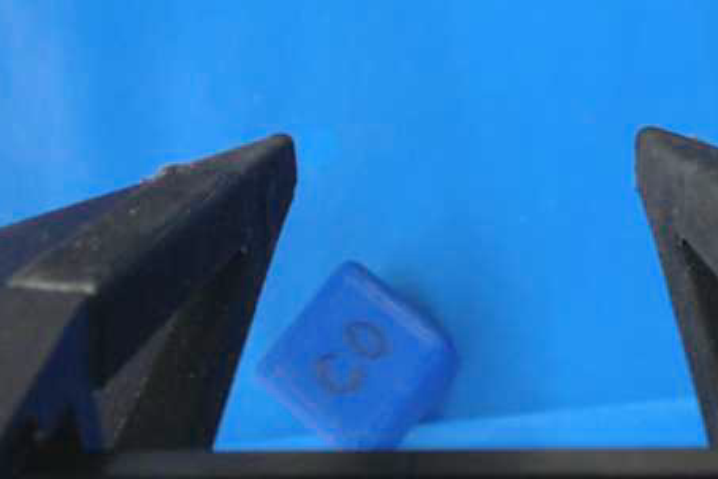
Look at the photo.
the blue block - width: 0.044 m
